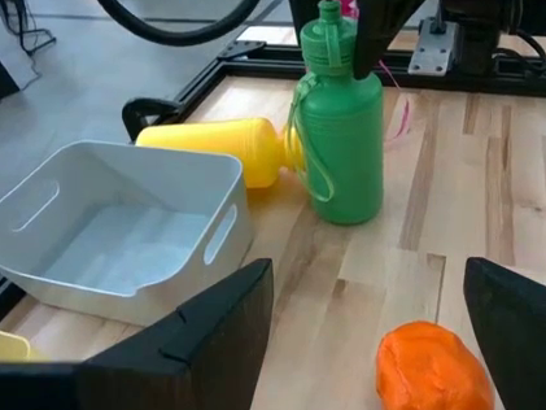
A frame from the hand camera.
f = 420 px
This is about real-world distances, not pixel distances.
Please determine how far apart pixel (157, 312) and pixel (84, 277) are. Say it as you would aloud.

Five inches.

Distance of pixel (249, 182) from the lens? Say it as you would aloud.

Seventeen inches.

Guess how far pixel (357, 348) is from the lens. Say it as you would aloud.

Twelve inches.

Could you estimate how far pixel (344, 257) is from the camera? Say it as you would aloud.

Fifteen inches.

